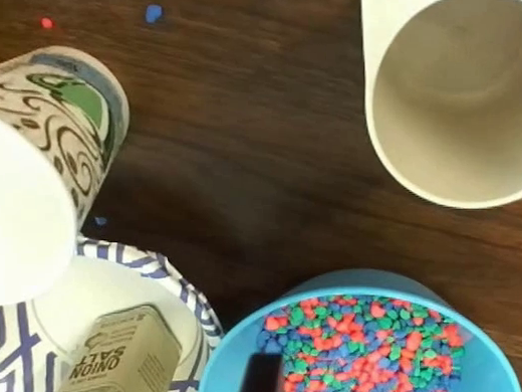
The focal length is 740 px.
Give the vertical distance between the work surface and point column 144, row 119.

It's 0.0 in up.

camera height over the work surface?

The camera is at 13.7 in.

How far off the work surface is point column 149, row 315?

Its height is 1.0 in.

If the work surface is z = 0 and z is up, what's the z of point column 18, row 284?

It's 4.5 in up.

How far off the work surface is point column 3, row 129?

Its height is 4.4 in.

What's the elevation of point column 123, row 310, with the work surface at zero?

Its height is 0.6 in.

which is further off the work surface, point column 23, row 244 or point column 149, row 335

Point column 23, row 244 is higher.

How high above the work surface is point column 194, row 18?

It's 0.0 in up.

